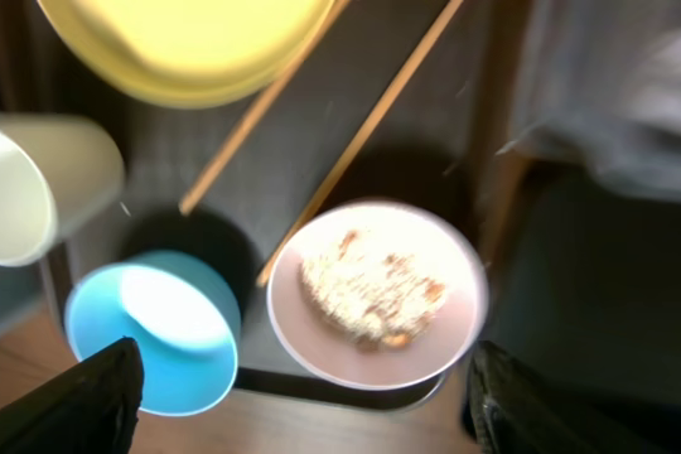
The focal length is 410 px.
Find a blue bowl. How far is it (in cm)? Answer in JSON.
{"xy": [191, 376], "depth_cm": 31.1}
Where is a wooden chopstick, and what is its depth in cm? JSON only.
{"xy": [436, 29], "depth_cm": 21.8}
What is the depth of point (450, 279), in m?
0.253
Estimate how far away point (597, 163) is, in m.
0.225
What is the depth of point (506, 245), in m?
0.252
